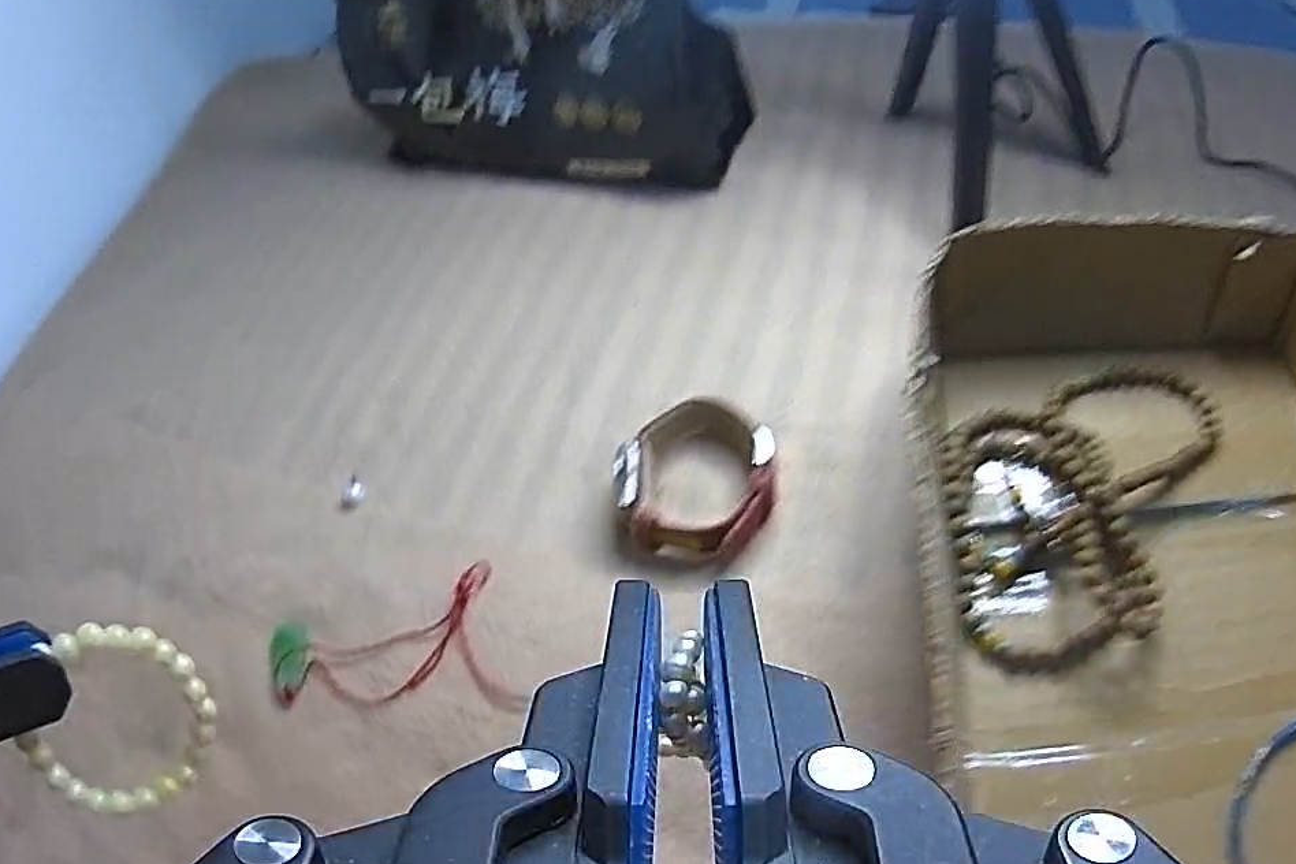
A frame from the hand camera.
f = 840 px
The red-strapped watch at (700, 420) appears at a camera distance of 0.321 m.
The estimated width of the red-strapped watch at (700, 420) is 0.058 m.
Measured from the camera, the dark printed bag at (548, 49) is 0.408 m away.
